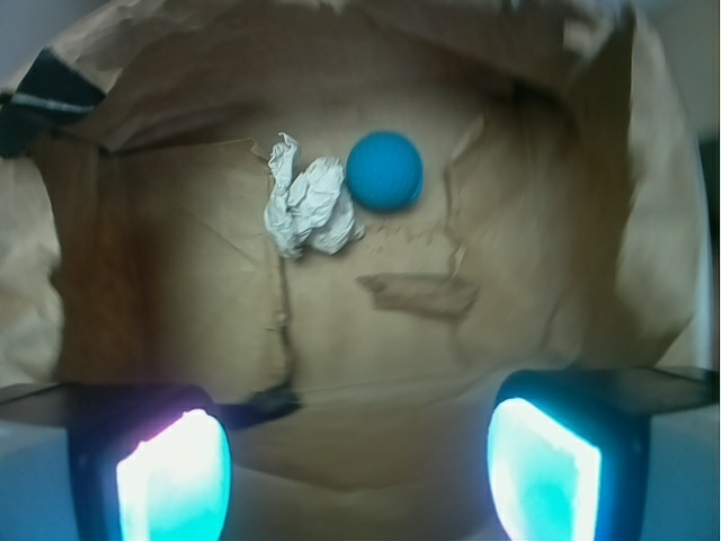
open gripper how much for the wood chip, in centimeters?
About 2.2 cm.

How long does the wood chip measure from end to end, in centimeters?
About 5.6 cm, I think.

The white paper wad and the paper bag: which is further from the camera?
It would be the paper bag.

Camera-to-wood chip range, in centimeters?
Maybe 20.5 cm.

